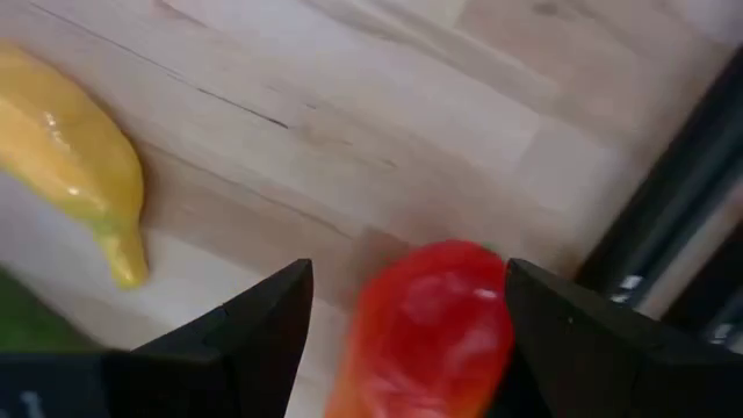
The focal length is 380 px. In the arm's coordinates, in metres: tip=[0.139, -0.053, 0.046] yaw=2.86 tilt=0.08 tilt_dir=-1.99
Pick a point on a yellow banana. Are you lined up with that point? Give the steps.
Yellow banana: at (67, 155)
Going straight down, the gripper lands at: (398, 216)
Gap right in the picture ~ -0.116 m
Gap up in the picture ~ 0.031 m
Picture right, in the arm's axes = (cos(yaw), sin(yaw)) = (cos(2.86), sin(2.86)) = (-0.961, 0.278)
Picture up, in the arm's axes = (-sin(yaw), cos(yaw)) = (-0.278, -0.961)
Move = gap right * picture right + gap up * picture up = -0.116 * (-0.961, 0.278) + 0.031 * (-0.278, -0.961) = (0.103, -0.062) m
Target = tip + move = (0.139, -0.053) + (0.103, -0.062) = (0.242, -0.115) m
Length of the move = sqrt(0.103**2 + (-0.062)**2) = 0.120 m
Lined up (within 0.02 m)? 0.120 >= 0.02, so no
